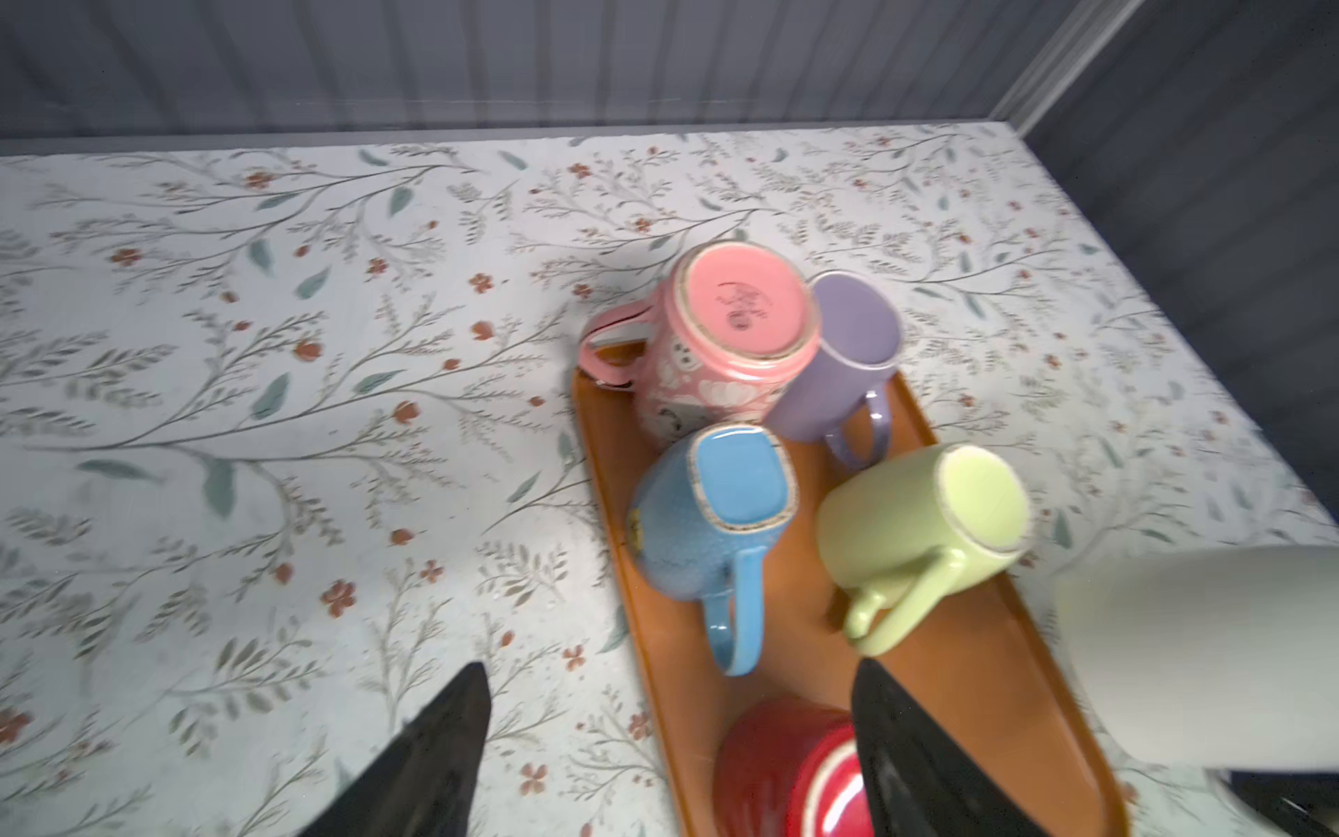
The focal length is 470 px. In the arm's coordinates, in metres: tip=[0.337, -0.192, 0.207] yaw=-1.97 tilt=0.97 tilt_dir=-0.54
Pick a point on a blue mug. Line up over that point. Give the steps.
Blue mug: pixel (718, 495)
Going straight down, the gripper lands at: (595, 691)
Gap right in the picture ≈ 0.042 m
Gap up in the picture ≈ 0.071 m
Picture right, in the arm's axes = (cos(yaw), sin(yaw)) = (cos(-1.97), sin(-1.97)) = (-0.389, -0.921)
Picture up, in the arm's axes = (-sin(yaw), cos(yaw)) = (0.921, -0.389)
Move = gap right · picture right + gap up · picture up = 0.042 · (-0.389, -0.921) + 0.071 · (0.921, -0.389) = (0.049, -0.066) m
Target = tip + move = (0.337, -0.192) + (0.049, -0.066) = (0.386, -0.258) m
Length of the move = √(0.049² + (-0.066)²) = 0.082 m
Lined up already (within 0.02 m)? 0.082 ≥ 0.02, so no
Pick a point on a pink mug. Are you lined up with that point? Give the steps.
Pink mug: pixel (732, 312)
Going straight down, the gripper lands at: (595, 691)
Gap right in the picture ≈ 0.050 m
Gap up in the picture ≈ 0.159 m
Picture right, in the arm's axes = (cos(yaw), sin(yaw)) = (cos(-1.97), sin(-1.97)) = (-0.389, -0.921)
Picture up, in the arm's axes = (-sin(yaw), cos(yaw)) = (0.921, -0.389)
Move = gap right · picture right + gap up · picture up = 0.050 · (-0.389, -0.921) + 0.159 · (0.921, -0.389) = (0.127, -0.108) m
Target = tip + move = (0.337, -0.192) + (0.127, -0.108) = (0.464, -0.300) m
Length of the move = √(0.127² + (-0.108)²) = 0.167 m
Lined up (within 0.02 m)? 0.167 ≥ 0.02, so no
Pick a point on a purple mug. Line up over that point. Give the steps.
Purple mug: pixel (844, 379)
Going straight down, the gripper lands at: (595, 691)
Gap right in the picture ≈ 0.136 m
Gap up in the picture ≈ 0.157 m
Picture right, in the arm's axes = (cos(yaw), sin(yaw)) = (cos(-1.97), sin(-1.97)) = (-0.389, -0.921)
Picture up, in the arm's axes = (-sin(yaw), cos(yaw)) = (0.921, -0.389)
Move = gap right · picture right + gap up · picture up = 0.136 · (-0.389, -0.921) + 0.157 · (0.921, -0.389) = (0.092, -0.186) m
Target = tip + move = (0.337, -0.192) + (0.092, -0.186) = (0.429, -0.378) m
Length of the move = √(0.092² + (-0.186)²) = 0.208 m
Lined up already (within 0.02 m)? 0.208 ≥ 0.02, so no
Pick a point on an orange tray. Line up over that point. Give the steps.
Orange tray: pixel (973, 664)
Going straight down, the gripper lands at: (595, 691)
Gap right in the picture ≈ 0.250 m
Gap up in the picture ≈ 0.012 m
Picture right, in the arm's axes = (cos(yaw), sin(yaw)) = (cos(-1.97), sin(-1.97)) = (-0.389, -0.921)
Picture up, in the arm's axes = (-sin(yaw), cos(yaw)) = (0.921, -0.389)
Move = gap right · picture right + gap up · picture up = 0.250 · (-0.389, -0.921) + 0.012 · (0.921, -0.389) = (-0.086, -0.235) m
Target = tip + move = (0.337, -0.192) + (-0.086, -0.235) = (0.251, -0.427) m
Length of the move = √((-0.086)² + (-0.235)²) = 0.250 m
Lined up already (within 0.02 m)? 0.250 ≥ 0.02, so no
